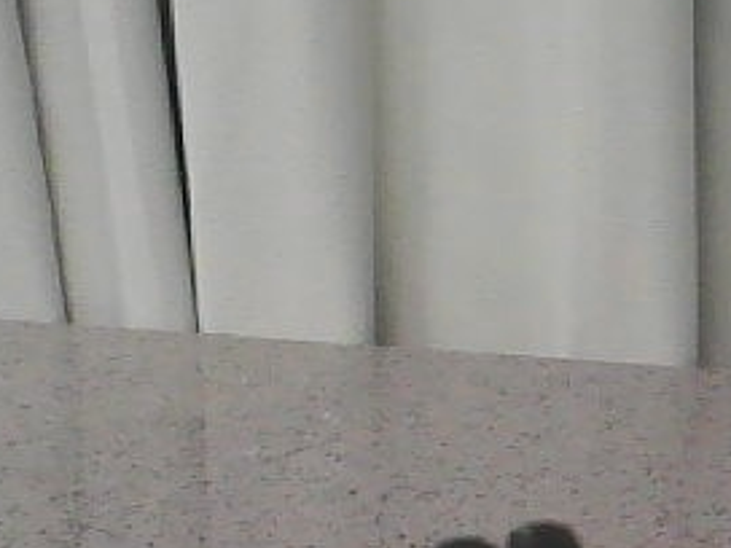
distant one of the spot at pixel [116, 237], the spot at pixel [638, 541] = The spot at pixel [116, 237].
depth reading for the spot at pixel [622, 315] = 0.638 m.
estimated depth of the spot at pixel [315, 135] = 0.655 m.
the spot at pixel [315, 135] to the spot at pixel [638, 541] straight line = 0.274 m.
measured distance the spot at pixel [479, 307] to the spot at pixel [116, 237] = 0.194 m.
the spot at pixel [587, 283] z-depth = 0.639 m.
